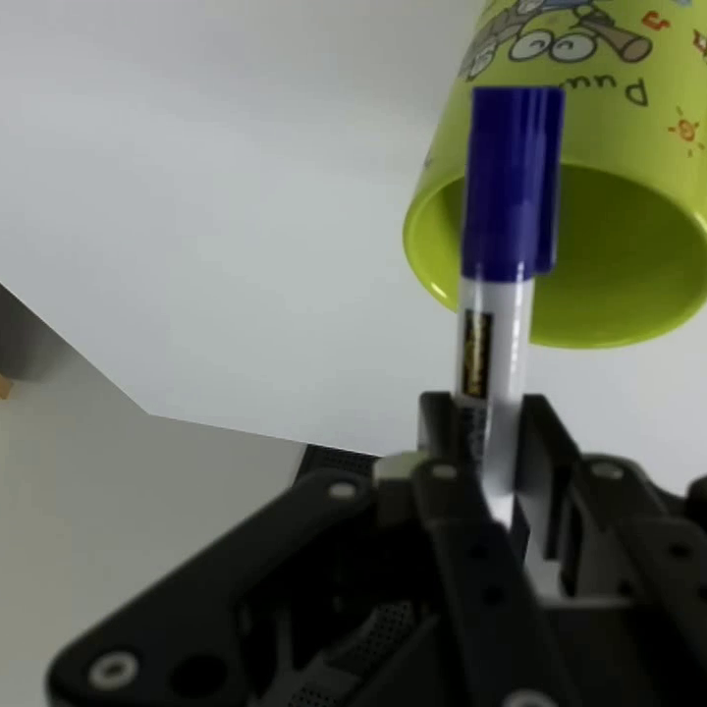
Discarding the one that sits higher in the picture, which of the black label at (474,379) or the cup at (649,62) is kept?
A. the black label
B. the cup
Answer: A
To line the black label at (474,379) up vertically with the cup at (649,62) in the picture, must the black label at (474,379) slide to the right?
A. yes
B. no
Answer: A
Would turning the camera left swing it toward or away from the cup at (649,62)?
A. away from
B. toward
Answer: A
